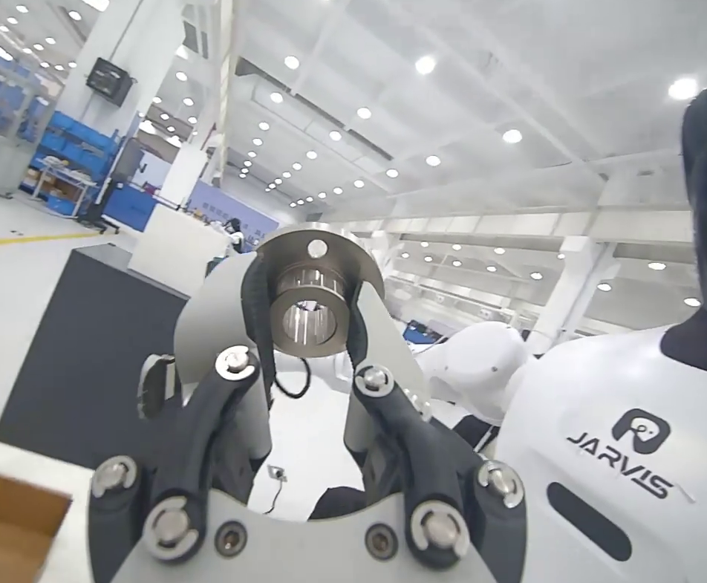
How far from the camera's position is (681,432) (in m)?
0.253

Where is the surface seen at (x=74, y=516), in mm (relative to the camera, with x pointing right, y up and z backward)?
(-406, -332, -451)

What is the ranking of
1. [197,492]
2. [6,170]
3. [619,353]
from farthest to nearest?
[6,170] > [619,353] > [197,492]

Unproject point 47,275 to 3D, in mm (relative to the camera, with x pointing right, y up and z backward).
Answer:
(-2998, 163, -3059)

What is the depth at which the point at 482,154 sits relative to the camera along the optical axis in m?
6.029

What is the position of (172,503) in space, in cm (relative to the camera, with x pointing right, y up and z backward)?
(-3.2, -3.8, -5.8)

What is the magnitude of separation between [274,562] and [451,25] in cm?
513.0

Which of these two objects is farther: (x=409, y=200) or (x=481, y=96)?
(x=409, y=200)

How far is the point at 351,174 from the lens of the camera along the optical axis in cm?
784.7

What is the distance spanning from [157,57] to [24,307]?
4128mm

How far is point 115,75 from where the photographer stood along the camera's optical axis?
430.7cm

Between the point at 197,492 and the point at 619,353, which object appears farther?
the point at 619,353

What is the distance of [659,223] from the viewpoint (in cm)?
510.7

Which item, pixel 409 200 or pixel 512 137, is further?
pixel 409 200

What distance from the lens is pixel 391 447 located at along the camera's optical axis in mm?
79

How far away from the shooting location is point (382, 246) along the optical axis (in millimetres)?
7926

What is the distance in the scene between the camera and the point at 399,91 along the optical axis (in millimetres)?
5412

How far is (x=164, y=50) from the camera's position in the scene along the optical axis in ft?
15.156

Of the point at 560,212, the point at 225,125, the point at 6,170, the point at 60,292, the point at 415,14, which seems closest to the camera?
the point at 60,292

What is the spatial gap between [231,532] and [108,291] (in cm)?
120.9

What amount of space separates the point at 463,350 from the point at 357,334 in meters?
0.442

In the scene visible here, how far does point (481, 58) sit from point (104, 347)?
16.343 feet

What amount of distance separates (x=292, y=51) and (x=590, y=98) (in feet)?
13.602
